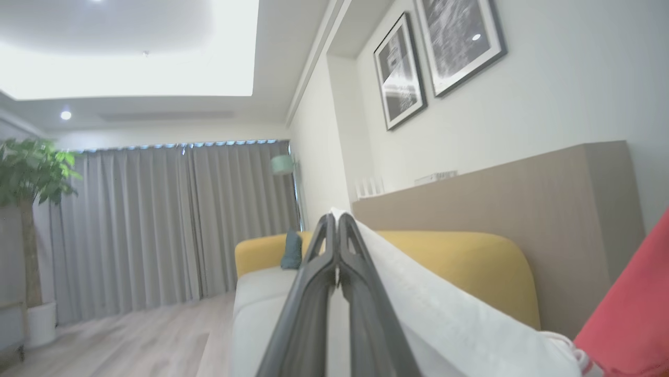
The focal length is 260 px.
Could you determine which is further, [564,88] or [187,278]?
[187,278]

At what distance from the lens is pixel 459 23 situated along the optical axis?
3.890 ft

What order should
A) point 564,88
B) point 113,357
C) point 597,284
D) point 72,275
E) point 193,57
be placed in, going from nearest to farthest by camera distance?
point 597,284 → point 564,88 → point 113,357 → point 193,57 → point 72,275

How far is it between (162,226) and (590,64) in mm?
4079

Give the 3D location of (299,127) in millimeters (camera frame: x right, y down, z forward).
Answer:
(-466, -962, 3393)

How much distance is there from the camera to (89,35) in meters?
1.902

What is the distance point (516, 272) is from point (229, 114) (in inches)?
146.47

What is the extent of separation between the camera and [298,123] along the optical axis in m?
3.366

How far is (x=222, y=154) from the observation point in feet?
12.205

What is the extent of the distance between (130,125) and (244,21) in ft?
7.846

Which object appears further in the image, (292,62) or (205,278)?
(205,278)

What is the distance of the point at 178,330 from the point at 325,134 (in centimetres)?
222.8

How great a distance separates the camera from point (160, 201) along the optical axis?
3.352 m

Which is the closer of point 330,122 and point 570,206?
point 570,206

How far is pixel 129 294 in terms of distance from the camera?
10.158 feet

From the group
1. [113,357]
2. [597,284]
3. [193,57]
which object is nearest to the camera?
[597,284]

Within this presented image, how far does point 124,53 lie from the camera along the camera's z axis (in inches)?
85.08

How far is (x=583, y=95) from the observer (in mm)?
802

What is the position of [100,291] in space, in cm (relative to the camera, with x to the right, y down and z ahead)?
(-286.1, 111.8, 299.4)

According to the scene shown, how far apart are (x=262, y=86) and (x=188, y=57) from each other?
0.818 m

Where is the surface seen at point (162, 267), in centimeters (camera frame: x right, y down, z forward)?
(-222.4, 87.1, 324.6)

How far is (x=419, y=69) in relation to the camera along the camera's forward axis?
4.992 ft

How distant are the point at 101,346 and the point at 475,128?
3209 mm
